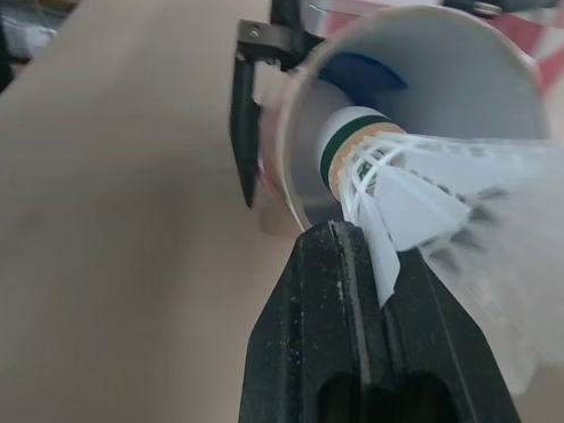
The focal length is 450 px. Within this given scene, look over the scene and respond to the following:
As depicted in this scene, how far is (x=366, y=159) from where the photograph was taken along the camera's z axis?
0.346 ft

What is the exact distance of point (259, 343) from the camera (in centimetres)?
6.3

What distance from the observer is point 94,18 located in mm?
373

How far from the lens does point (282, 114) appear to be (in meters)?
0.12

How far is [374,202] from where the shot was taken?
0.09 m

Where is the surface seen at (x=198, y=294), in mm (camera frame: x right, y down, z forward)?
(-36, 36, 198)

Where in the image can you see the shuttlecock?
[458, 206]

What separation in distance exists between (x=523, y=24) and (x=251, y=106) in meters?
0.17

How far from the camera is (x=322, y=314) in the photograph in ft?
0.20

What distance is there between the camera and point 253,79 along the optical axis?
208 mm

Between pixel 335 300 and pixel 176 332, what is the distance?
0.14 m

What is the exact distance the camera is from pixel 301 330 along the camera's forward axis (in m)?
0.06

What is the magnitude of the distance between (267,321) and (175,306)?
136mm

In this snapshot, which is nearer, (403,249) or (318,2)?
(403,249)

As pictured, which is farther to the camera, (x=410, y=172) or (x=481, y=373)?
(x=410, y=172)

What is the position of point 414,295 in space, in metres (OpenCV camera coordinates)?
(0.019, 0.012, 0.065)

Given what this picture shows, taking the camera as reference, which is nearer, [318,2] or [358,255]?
[358,255]

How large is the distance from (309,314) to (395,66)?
0.393ft
